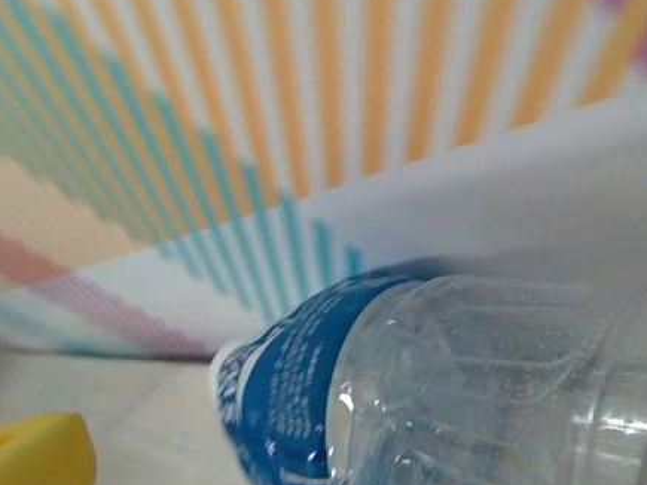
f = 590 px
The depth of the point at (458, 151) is 4.2 in.
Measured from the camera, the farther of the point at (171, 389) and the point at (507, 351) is the point at (171, 389).
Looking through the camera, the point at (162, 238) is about 7.9 in away.
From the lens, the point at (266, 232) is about 6.6 in away.
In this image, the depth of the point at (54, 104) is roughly 5.8 in.
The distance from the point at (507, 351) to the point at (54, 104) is 4.9 in.
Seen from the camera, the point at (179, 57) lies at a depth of 4.5 in.
